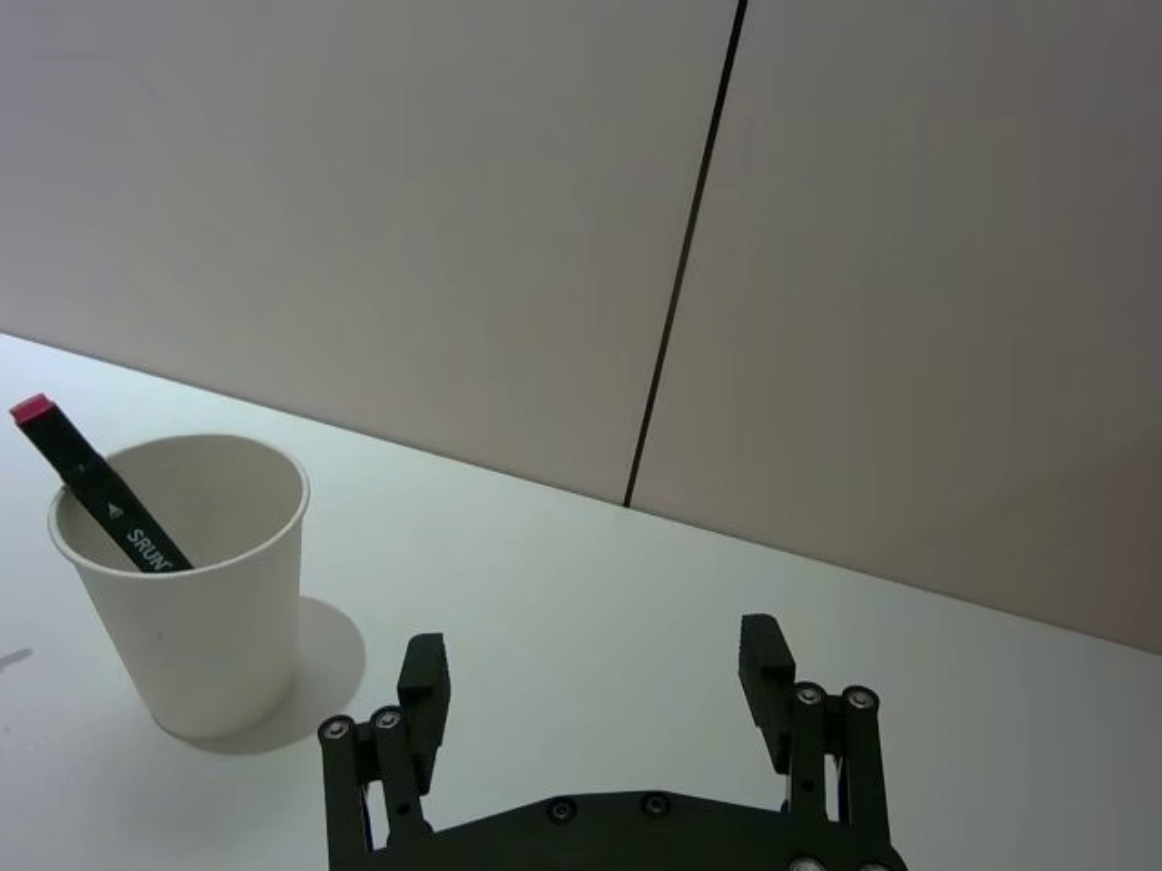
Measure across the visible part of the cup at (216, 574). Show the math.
True size ≈ 13.0 cm
Opposite edges: (142, 443), (286, 696)
Apparent size = √((286 - 142)² + (696 - 443)²) = 291 px
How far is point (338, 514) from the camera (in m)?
0.451
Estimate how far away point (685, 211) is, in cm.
38.4
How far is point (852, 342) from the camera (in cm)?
39.6
